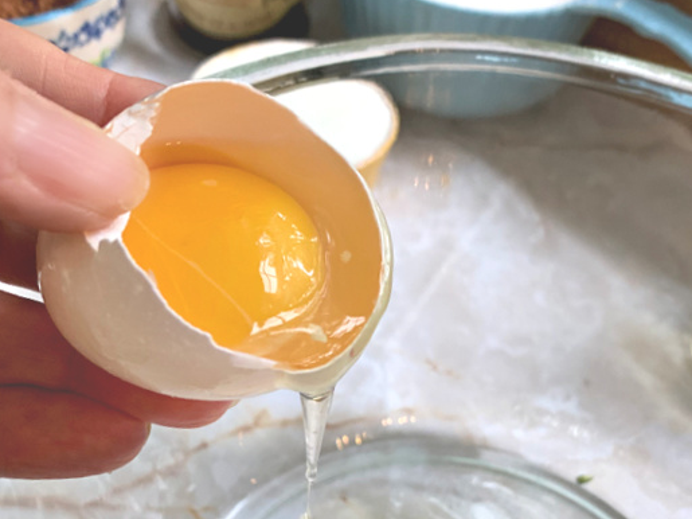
The cracked eggshell at (x=135, y=300) lies at roughly 189 millimetres from the camera.
In this photo, of the egg yolk at (x=227, y=249) and the spot at (x=485, y=488), the one closer to the camera is the egg yolk at (x=227, y=249).
In this image, the depth of the spot at (x=101, y=315) is roughly 194 millimetres.
The range from the camera to the spot at (x=171, y=229) is 204 millimetres.
The z-distance from the camera to the spot at (x=242, y=328) is 208 millimetres.
As the crow flies, the cracked eggshell at (x=135, y=300) to the egg yolk at (x=227, y=249) is 22 millimetres.
